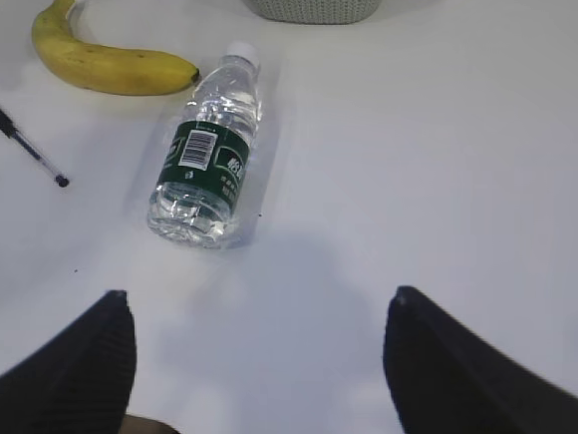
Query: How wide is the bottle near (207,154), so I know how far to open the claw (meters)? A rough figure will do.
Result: About 0.06 m.
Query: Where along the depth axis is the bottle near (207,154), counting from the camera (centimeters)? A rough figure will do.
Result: Roughly 36 cm.
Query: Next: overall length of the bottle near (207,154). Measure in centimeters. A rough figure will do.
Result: I'd put the bottle near (207,154) at 18 cm.
